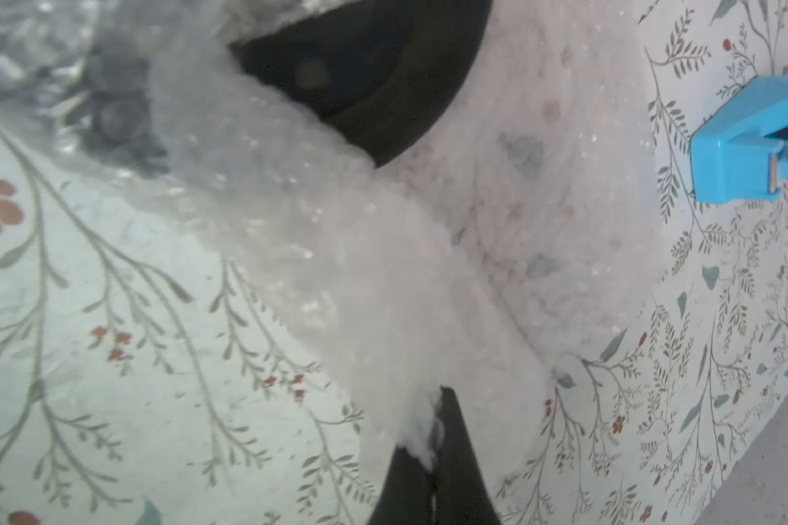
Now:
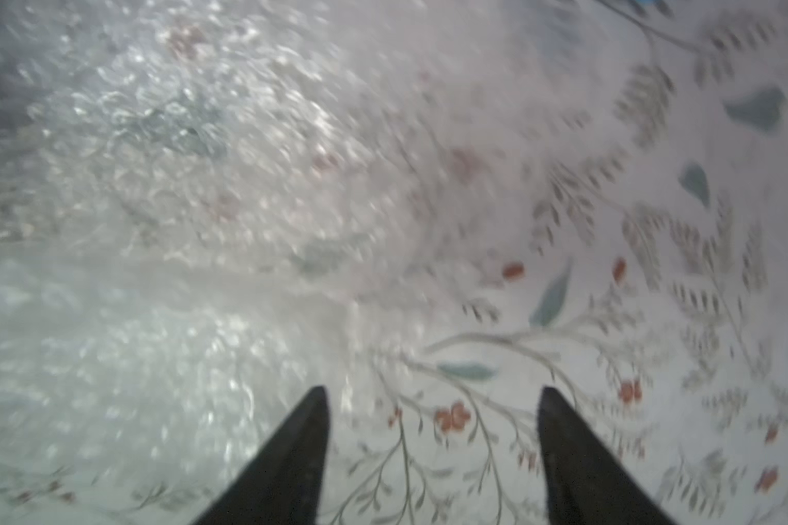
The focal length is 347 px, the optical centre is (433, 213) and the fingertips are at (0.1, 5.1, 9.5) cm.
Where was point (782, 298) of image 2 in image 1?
[687, 386]
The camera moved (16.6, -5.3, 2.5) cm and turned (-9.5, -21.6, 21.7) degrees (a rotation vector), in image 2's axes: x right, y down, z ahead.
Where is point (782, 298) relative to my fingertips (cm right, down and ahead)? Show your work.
In image 1: (687, 386)
Lens distortion: small
Without the rotation = (687, 386) rotated by (9.5, 21.6, -21.7) degrees = (1023, 208)
Parallax in x = 1023 - 782 = 241 px
Pixels from centre = 1023 - 433 = 590 px
Depth = (focal length · move right - pixels from centre · move ahead) / parallax = (347 · 16.6 - 590 · 2.5) / 241 = (5760.2 - 1475) / 241 = 4285.2 / 241 = 17.8 cm
Right of the camera ≈ 18.0 cm
Down from the camera ≈ 4.1 cm
Offset = (right, down, depth) - fingertips = (18.0, 4.1, 17.8) - (0.1, 5.1, 9.5) = (17.9, -1.0, 8.3) cm
Between the fingers? no
